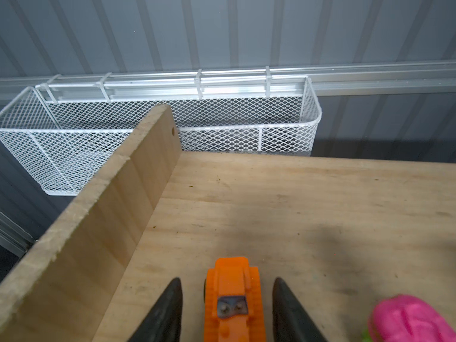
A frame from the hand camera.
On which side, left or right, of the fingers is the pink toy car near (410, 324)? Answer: right
